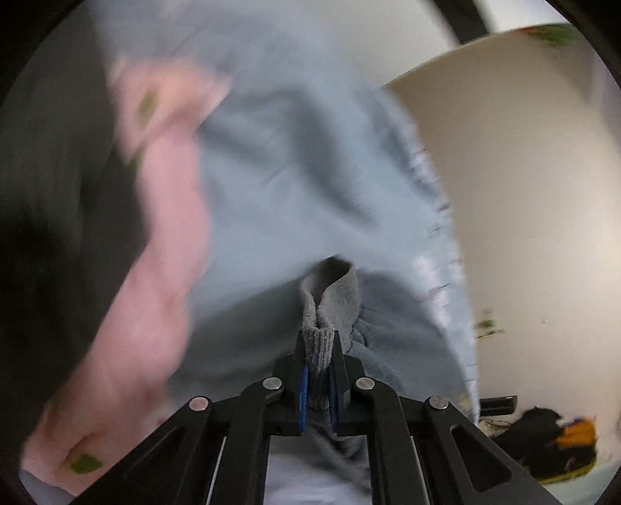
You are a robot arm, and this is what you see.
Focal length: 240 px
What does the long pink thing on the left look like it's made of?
Soft fabric

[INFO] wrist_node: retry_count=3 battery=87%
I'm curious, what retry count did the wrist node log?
The wrist node logged a retry count of 3.

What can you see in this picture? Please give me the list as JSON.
["black gripper", "grey garment with a ribbed edge", "pink cloth with green leaf shapes", "blue-grey bedding with a floral pattern", "dark fabric", "pale wall or floor surface", "black and orange bundle"]

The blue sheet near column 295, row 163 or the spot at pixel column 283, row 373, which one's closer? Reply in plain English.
Of the blue sheet near column 295, row 163 and the spot at pixel column 283, row 373, the one nearer the lens is the spot at pixel column 283, row 373.

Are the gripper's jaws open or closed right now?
The jaws are closed, pinching a piece of grey cloth.

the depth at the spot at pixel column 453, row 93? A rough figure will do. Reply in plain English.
The spot at pixel column 453, row 93 is at a depth of 150 centimeters.

